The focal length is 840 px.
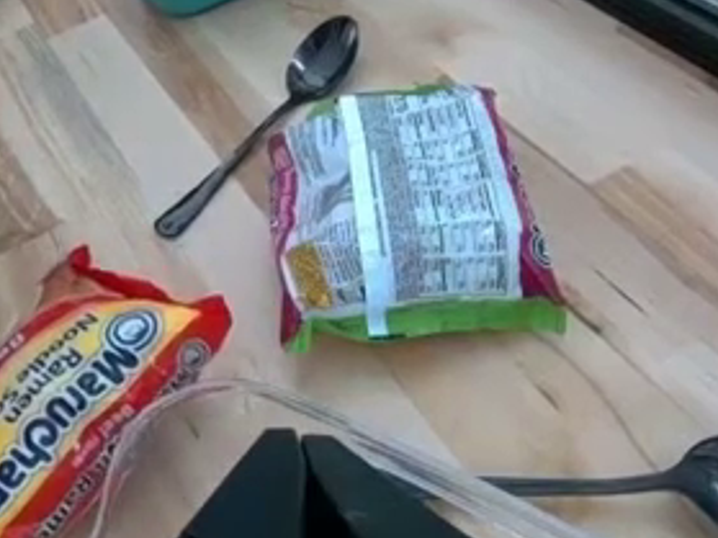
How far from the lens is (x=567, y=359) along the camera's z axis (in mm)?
349

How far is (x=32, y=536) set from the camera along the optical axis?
0.248m

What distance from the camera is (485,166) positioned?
36.4cm

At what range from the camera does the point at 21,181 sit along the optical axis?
1.513ft

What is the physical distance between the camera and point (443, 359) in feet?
1.161

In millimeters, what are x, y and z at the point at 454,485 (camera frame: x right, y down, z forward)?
(34, 80, 313)

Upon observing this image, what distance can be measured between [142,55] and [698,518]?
408 mm

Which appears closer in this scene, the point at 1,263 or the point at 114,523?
the point at 114,523

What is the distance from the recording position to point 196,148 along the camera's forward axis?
0.463 metres

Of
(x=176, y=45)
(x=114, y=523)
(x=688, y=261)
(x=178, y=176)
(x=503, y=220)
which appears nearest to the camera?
(x=114, y=523)

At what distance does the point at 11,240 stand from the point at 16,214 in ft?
0.066

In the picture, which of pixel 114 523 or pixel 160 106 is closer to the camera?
pixel 114 523

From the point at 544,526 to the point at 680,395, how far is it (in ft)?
0.251

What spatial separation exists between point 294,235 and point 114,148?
0.525 feet

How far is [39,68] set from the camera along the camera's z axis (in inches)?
21.12

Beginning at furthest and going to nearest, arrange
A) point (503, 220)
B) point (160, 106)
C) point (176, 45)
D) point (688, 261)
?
point (176, 45)
point (160, 106)
point (688, 261)
point (503, 220)

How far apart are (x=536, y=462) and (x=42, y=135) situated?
0.342m

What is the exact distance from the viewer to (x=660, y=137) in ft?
1.405

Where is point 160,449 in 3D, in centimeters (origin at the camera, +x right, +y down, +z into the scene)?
(-8.2, 7.5, 33.6)

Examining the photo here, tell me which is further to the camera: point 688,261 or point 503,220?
point 688,261

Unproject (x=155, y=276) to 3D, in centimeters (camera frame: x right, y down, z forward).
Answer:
(-10.0, 0.4, 40.1)

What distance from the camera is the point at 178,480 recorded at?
1.069 feet

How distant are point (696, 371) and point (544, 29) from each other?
0.763 feet
